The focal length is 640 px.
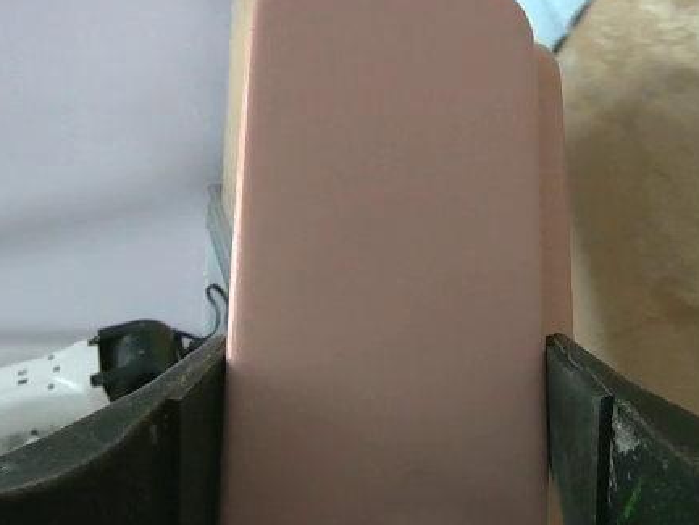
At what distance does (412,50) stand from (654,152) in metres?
0.085

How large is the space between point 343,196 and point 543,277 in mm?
47

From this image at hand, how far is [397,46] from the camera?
0.143 m

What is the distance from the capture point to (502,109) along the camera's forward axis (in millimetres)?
142

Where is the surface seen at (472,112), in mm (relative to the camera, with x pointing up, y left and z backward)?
(34, -28, -141)

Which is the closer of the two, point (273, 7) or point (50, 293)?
point (273, 7)

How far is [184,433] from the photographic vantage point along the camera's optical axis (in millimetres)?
105

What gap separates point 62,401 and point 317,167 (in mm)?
541

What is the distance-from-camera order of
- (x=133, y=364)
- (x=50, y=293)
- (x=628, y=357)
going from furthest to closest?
1. (x=50, y=293)
2. (x=133, y=364)
3. (x=628, y=357)

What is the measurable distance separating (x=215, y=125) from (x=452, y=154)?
72.6 cm

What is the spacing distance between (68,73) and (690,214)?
2.368 feet

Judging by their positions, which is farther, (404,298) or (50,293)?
(50,293)

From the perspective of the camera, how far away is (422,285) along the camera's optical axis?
13.5cm

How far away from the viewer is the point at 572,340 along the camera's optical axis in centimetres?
13.4

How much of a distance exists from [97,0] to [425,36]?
661 millimetres

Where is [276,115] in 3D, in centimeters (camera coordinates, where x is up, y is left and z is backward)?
(3.2, 1.5, -13.9)

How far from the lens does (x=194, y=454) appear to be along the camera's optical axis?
4.34 inches

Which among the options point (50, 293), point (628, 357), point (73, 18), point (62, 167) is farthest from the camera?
point (50, 293)

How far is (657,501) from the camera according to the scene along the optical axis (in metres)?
0.077

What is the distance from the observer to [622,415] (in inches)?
3.60

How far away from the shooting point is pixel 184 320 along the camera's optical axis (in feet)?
3.309

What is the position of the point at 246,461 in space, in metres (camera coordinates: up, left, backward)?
(-0.039, 0.020, -0.126)

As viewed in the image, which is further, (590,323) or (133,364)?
(133,364)
